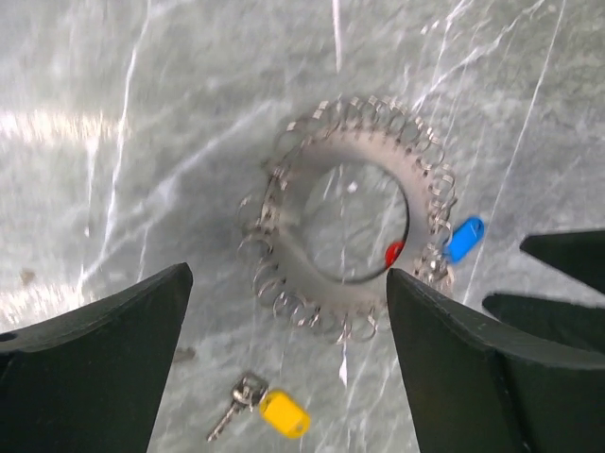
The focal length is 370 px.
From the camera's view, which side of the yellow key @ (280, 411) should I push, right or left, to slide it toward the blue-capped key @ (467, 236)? left
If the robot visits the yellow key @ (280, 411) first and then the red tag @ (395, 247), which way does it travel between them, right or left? right
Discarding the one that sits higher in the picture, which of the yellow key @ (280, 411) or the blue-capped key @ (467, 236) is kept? the yellow key
